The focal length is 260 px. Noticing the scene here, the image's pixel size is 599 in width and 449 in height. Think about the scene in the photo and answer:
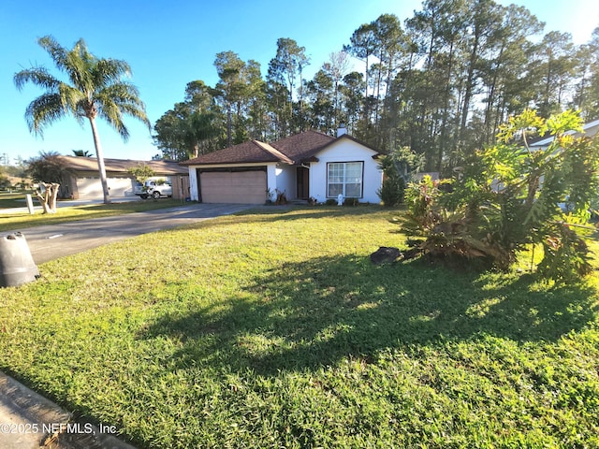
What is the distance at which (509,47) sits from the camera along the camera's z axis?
24.5m

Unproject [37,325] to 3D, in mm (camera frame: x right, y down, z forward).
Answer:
(-3007, 1167, 2984)

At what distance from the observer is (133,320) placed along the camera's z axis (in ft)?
10.1

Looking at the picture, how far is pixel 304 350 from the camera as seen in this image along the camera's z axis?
8.31 feet

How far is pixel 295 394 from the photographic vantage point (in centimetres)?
203

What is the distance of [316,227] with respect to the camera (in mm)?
8375

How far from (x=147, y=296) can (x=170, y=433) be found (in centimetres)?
235

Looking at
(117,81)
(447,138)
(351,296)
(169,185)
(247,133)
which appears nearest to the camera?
(351,296)

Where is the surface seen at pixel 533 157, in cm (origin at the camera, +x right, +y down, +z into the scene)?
(342, -98, 380)

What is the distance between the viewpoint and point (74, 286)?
13.3 feet

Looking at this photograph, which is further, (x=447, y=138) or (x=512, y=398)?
(x=447, y=138)

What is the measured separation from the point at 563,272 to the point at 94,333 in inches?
244

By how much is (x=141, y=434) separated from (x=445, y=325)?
297 centimetres

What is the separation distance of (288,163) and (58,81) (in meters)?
13.8

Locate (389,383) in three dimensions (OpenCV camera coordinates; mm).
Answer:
(739, 1297, 2123)

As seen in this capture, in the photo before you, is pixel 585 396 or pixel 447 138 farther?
pixel 447 138

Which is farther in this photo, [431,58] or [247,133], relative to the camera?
[247,133]

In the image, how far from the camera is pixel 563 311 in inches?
126

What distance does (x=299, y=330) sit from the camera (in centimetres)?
284

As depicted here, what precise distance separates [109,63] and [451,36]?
29.3 metres

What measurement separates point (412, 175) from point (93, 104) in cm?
1916

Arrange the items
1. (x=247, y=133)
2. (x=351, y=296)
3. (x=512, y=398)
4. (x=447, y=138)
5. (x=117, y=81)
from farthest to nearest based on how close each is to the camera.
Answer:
1. (x=247, y=133)
2. (x=447, y=138)
3. (x=117, y=81)
4. (x=351, y=296)
5. (x=512, y=398)

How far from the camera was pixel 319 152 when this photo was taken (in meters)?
15.5
